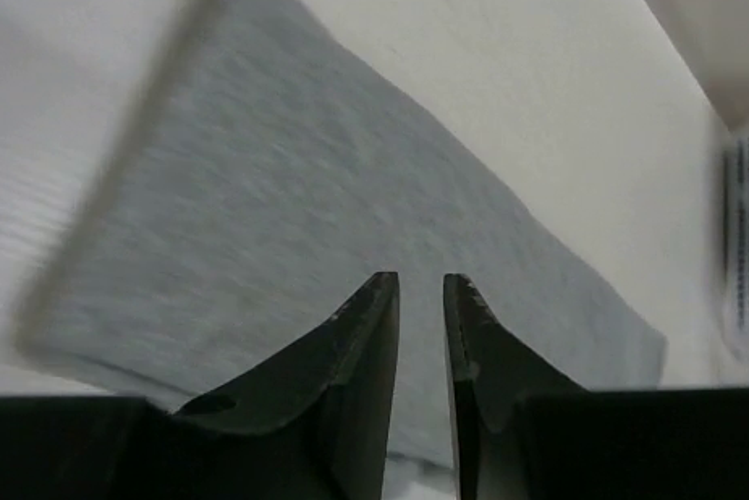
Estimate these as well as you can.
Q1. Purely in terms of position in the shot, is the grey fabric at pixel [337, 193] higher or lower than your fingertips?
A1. The grey fabric at pixel [337, 193] is higher in the shot.

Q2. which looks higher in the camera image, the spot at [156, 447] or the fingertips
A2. The fingertips are higher in the camera image.

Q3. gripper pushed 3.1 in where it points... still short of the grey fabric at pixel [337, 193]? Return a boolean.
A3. True

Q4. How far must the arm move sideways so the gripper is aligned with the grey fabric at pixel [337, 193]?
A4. 1.6 in left, roughly.

